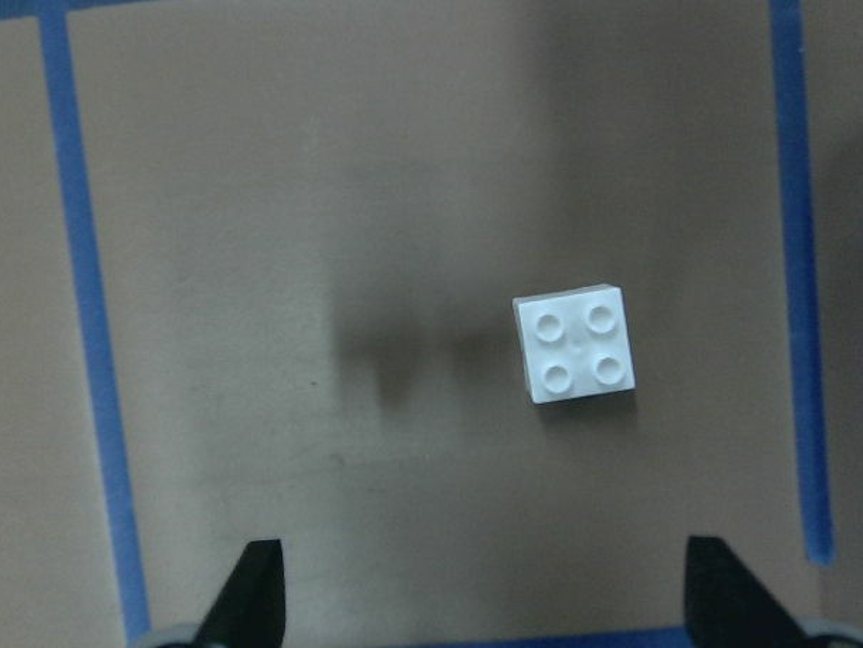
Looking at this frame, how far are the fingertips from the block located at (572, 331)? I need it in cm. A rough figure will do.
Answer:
7
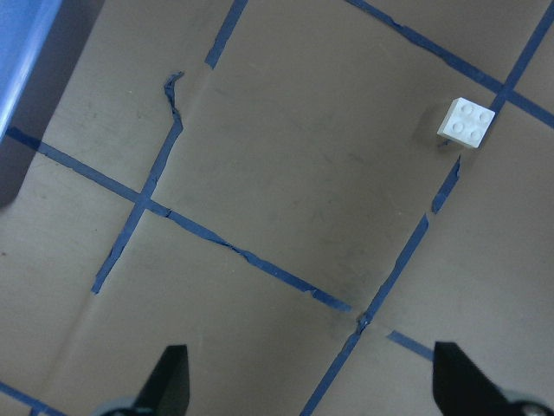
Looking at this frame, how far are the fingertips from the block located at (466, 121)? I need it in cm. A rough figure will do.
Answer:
26
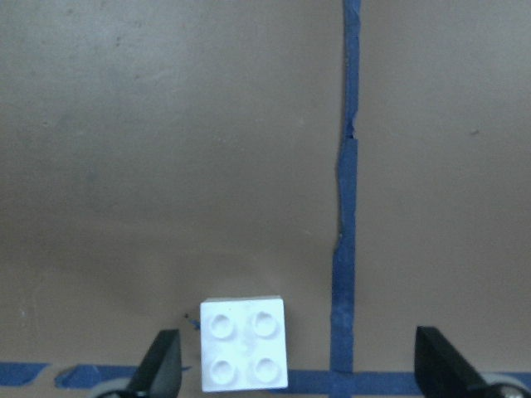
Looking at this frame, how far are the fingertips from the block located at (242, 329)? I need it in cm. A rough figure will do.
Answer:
3
